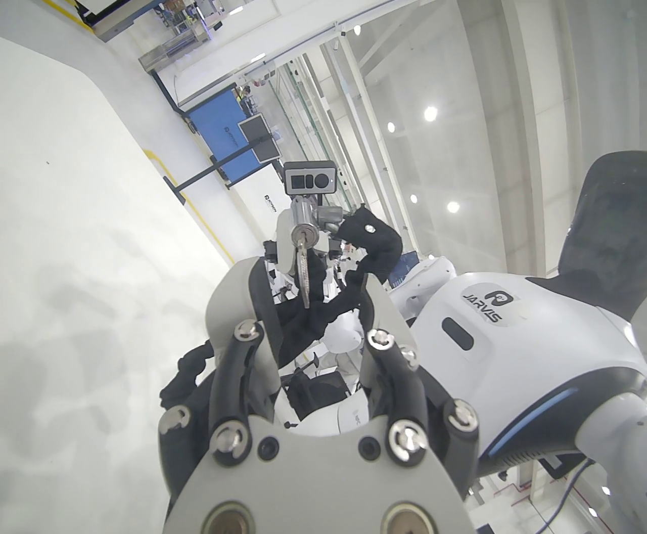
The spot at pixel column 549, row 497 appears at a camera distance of 171 in.
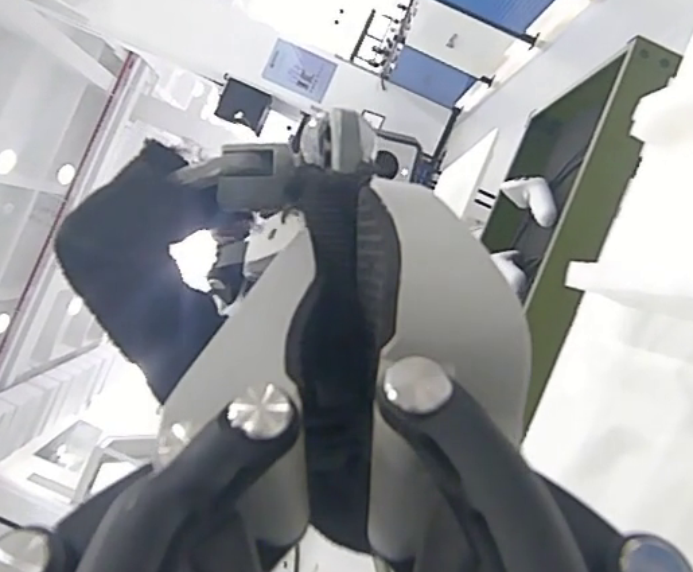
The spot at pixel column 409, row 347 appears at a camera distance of 4 in.
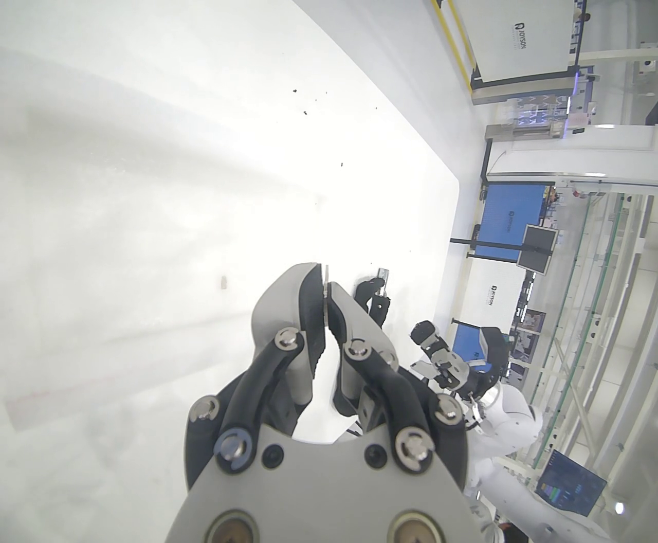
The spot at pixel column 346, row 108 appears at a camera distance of 12 in.
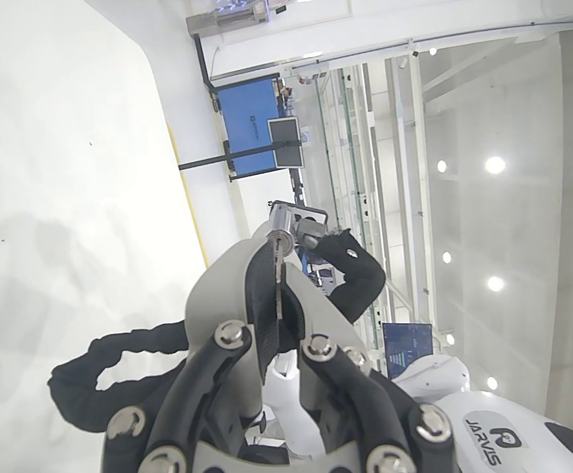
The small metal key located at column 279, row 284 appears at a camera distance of 5 in.
